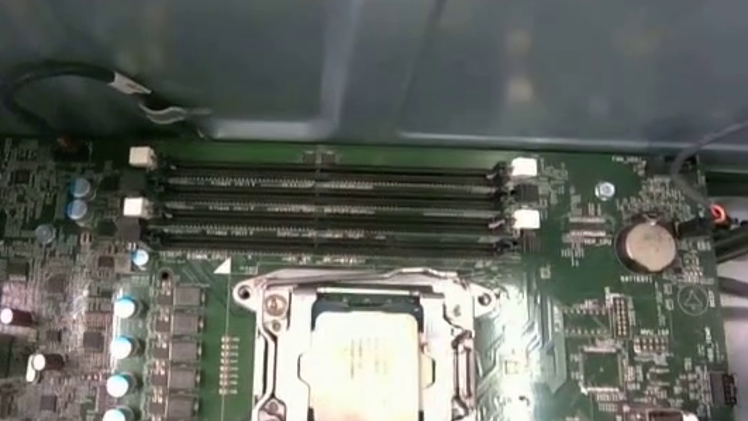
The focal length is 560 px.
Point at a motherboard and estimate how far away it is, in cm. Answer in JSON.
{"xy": [197, 302], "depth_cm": 21.4}
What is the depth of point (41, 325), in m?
0.22
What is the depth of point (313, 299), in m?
0.21
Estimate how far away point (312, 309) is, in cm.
21.3
